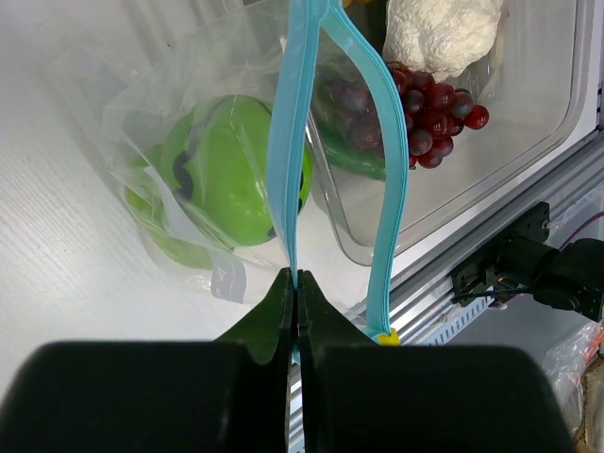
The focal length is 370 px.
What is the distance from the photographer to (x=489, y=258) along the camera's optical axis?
1.688 feet

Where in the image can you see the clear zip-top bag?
(124,113)

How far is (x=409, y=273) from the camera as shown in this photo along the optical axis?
1.520 ft

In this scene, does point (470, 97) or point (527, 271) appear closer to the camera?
point (470, 97)

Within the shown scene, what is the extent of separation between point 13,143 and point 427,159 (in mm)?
294

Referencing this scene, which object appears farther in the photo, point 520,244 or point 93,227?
point 520,244

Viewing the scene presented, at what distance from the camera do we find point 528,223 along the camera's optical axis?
1.744 ft

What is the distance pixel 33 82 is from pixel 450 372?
291 millimetres

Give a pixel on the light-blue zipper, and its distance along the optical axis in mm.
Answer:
[291, 142], 118 mm

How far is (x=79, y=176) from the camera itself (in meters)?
0.259

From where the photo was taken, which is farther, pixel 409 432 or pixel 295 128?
pixel 295 128

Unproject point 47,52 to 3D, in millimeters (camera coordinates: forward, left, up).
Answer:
(229, 161, 112)

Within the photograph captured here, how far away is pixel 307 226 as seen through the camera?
0.363m

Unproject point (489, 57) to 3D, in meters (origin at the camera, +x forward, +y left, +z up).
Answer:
(0.380, -0.194, 0.180)

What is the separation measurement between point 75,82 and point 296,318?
0.238 meters

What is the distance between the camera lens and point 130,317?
308mm

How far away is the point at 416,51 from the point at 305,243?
7.64 inches

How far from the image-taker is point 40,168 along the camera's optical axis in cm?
24.6

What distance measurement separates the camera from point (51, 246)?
264 millimetres
